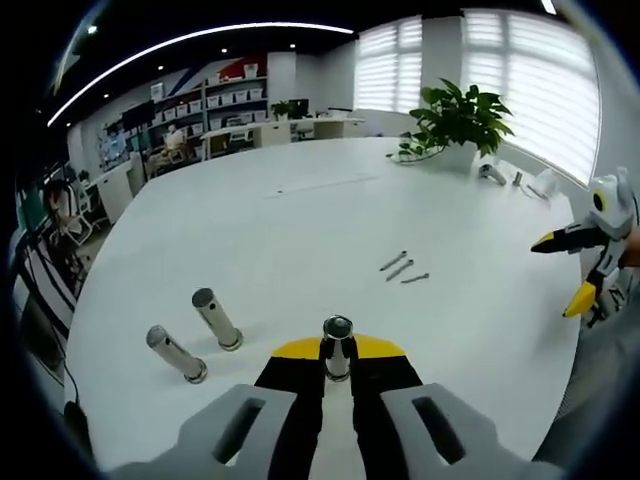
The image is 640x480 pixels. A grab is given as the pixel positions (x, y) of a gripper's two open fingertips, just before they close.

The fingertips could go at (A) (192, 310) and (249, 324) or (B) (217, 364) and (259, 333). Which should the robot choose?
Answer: A

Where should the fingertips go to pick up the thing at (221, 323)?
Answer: [[198, 333], [236, 307]]

